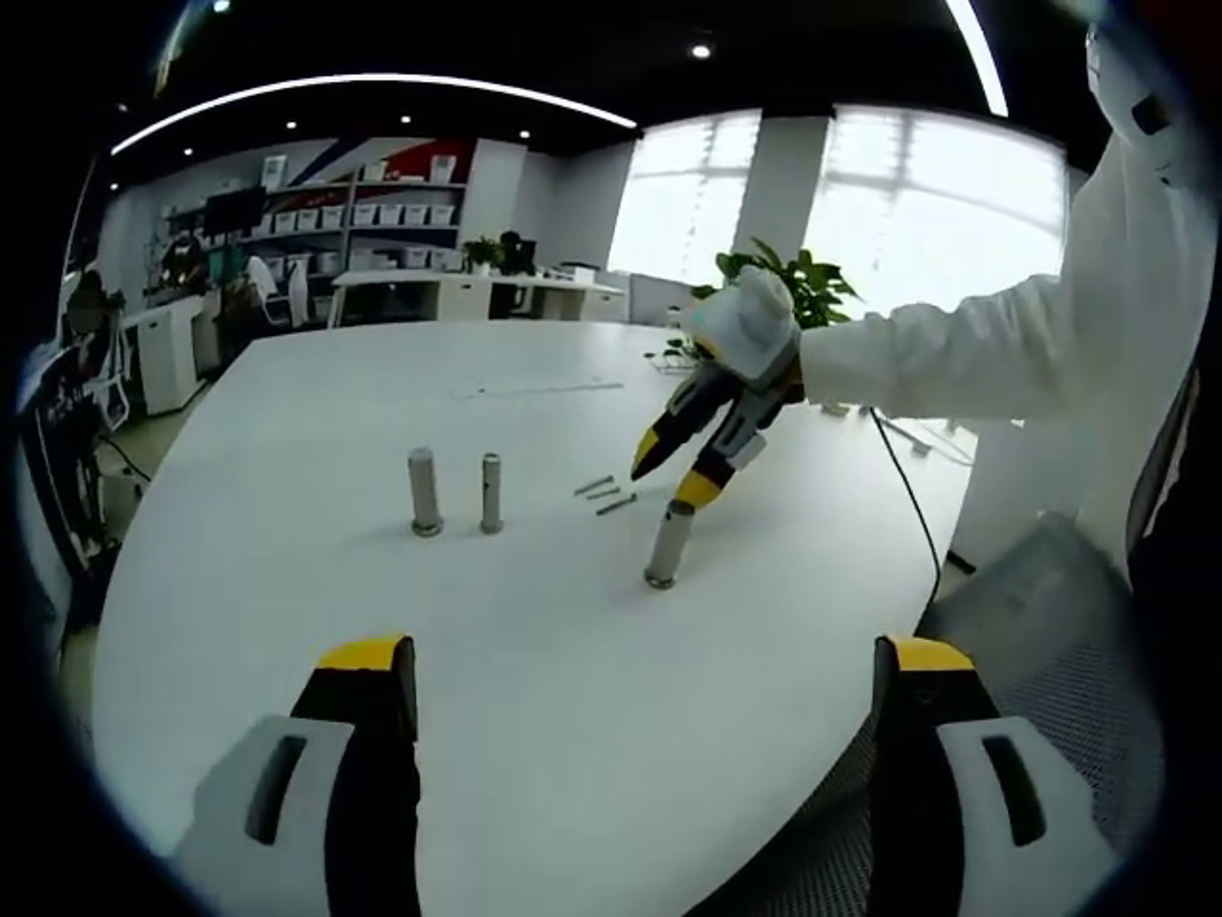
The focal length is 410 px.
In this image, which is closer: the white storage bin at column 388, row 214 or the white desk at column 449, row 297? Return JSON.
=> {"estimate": "white desk"}
